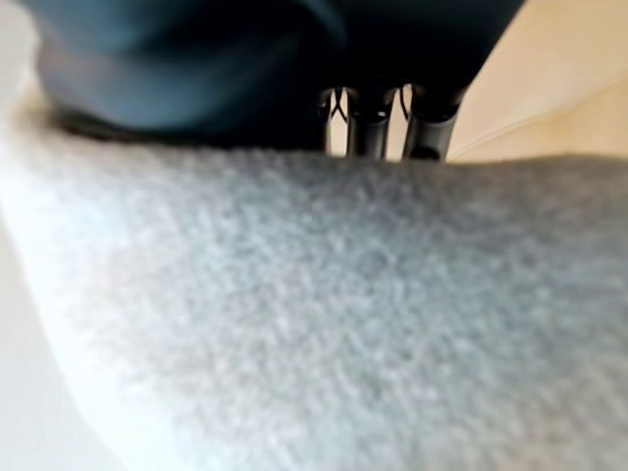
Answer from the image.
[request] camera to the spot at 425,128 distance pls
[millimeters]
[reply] 116 mm
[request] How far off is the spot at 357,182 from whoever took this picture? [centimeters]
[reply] 6.2 cm
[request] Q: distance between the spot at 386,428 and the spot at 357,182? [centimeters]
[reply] 4.9 cm
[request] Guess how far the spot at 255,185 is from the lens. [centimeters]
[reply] 7.3 cm
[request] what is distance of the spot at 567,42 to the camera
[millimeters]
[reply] 378 mm
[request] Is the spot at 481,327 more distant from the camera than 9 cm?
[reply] nope
